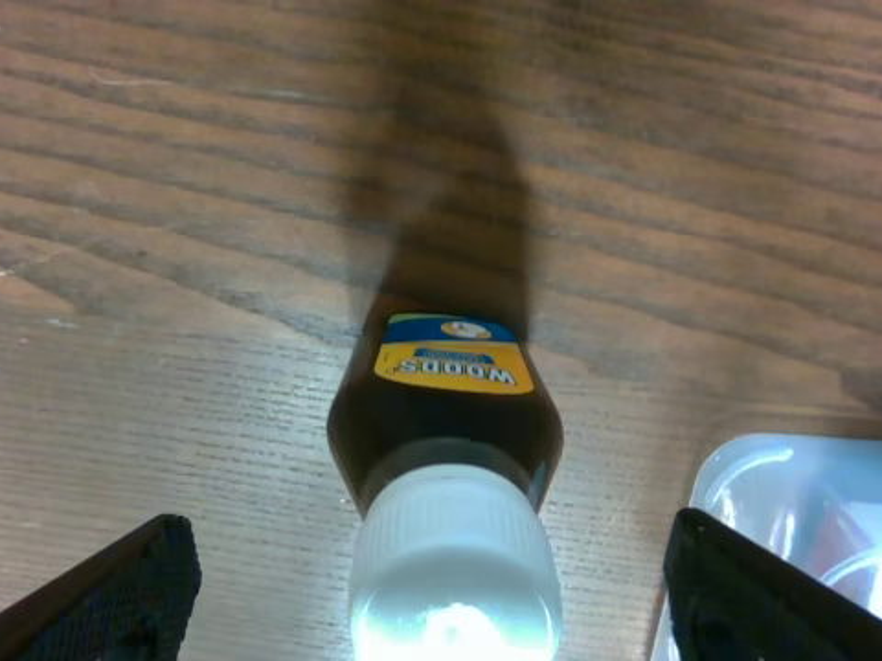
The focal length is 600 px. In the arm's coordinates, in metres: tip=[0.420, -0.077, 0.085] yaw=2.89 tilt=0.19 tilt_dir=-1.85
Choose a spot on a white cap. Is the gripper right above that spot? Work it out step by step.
White cap: pixel (454, 579)
Going straight down, the gripper lands at: (410, 542)
Gap right in the image ~ 0.006 m
Gap up in the image ~ 0.008 m (as if seen from straight overhead; perspective puts the point's pixel below the landing spot)
Image right, in the arm's axes = (cos(yaw), sin(yaw)) = (cos(2.89), sin(2.89)) = (-0.969, 0.249)
Image up, in the arm's axes = (-sin(yaw), cos(yaw)) = (-0.249, -0.969)
Move = gap right * image right + gap up * image up = 0.006 * (-0.969, 0.249) + 0.008 * (-0.249, -0.969) = (-0.008, -0.006) m
Goal = tip + move = (0.420, -0.077) + (-0.008, -0.006) = (0.412, -0.083) m
Distance to move = sqrt((-0.008)**2 + (-0.006)**2) = 0.010 m
Lined up (within 0.02 m)? 0.010 < 0.02, so yes
